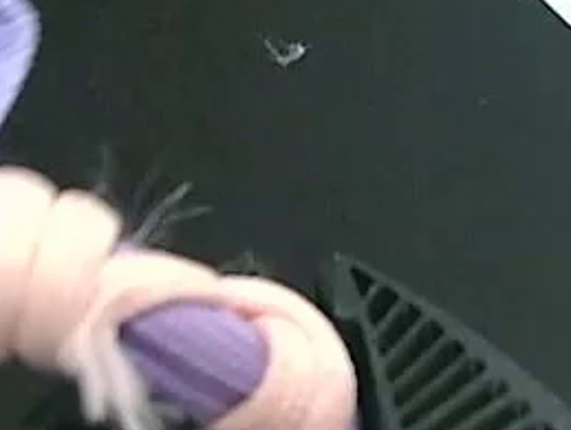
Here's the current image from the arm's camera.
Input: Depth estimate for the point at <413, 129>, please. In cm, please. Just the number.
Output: 48.8
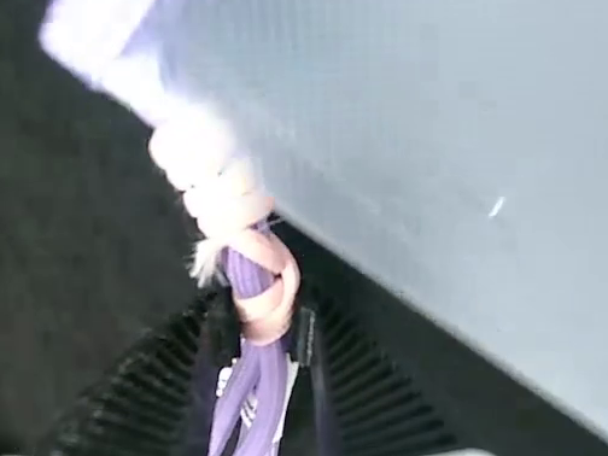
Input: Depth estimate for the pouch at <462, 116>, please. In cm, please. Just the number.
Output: 11.5
